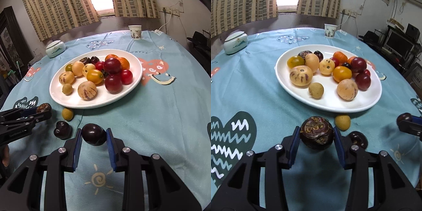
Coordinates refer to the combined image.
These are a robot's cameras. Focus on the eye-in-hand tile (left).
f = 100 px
The dark fruit at (x=62, y=132) or the dark purple plum at (x=93, y=134): which one is nearer the camera?
dark purple plum
Pixel (x=62, y=28) vs pixel (x=118, y=174): is the first one nearer the camera?
no
Is the paper cup at (x=135, y=32) less than 94 cm away from where the picture was taken?
yes
I need to know which is nearer the camera, the small yellow fruit at (x=67, y=114) or the lidded ceramic jar at (x=55, y=48).
small yellow fruit
If I'm looking through this camera, how far away is pixel (x=149, y=76)? Measure in centimeters. Number only.
23.8
Does the camera see pixel (x=103, y=91) at a greater distance than pixel (x=154, y=120)?
yes
